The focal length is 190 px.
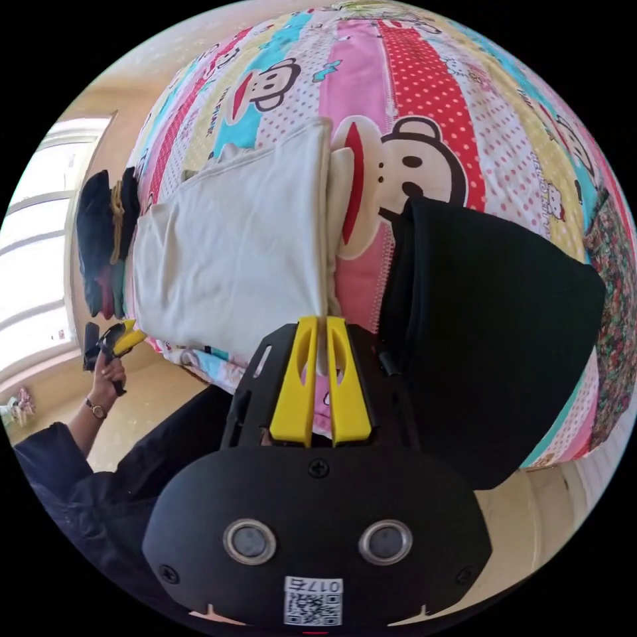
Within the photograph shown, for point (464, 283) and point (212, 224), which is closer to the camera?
point (464, 283)

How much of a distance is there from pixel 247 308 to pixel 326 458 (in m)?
0.195

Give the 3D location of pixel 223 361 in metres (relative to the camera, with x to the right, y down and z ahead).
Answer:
(-0.140, 0.055, 0.259)

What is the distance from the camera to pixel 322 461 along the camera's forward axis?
0.047m

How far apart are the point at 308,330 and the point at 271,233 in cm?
13.0

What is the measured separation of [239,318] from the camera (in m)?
0.221

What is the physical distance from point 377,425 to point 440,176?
0.221m

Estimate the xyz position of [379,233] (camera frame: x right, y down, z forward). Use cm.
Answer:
(6.2, -9.0, 16.5)

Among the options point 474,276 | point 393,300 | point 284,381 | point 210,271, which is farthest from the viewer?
point 210,271

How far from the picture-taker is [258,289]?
201 mm

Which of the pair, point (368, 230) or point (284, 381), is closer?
point (284, 381)

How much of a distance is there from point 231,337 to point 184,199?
0.248m

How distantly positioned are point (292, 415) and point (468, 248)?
0.557 ft

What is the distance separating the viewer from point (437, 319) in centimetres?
12.7

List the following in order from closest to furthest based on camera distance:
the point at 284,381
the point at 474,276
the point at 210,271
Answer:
1. the point at 284,381
2. the point at 474,276
3. the point at 210,271

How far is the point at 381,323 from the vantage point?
17.9cm

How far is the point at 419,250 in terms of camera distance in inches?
4.87

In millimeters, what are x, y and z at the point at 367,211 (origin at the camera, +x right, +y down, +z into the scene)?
(52, -114, 163)

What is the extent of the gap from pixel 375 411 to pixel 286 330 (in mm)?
64

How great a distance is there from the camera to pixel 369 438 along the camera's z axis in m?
0.059

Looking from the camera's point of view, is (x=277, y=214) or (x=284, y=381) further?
(x=277, y=214)

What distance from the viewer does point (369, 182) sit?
15.3 centimetres

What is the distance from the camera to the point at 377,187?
5.98 inches
